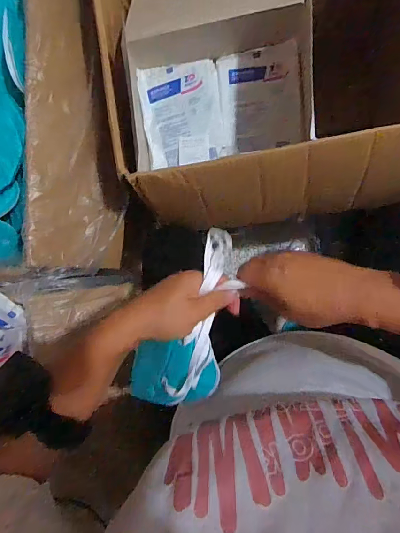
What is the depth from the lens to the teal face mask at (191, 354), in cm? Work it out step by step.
Edges: (189, 229), (169, 406)
Actual span across the line of sight ≈ 19.0 cm
Span in pixels = sqrt((189 - 169)^2 + (406 - 229)^2) = 178 px
Focal length ≈ 350 px
Depth = focal length * actual span / span in pixels = 350 * 19.0 / 178 = 37.4 cm
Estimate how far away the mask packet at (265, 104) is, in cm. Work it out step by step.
Edges: (261, 47), (261, 150)
Actual span across the line of sight ≈ 16.9 cm
Span in pixels = 150 - 47 = 103 px
Depth = focal length * actual span / span in pixels = 350 * 16.9 / 103 = 57.4 cm
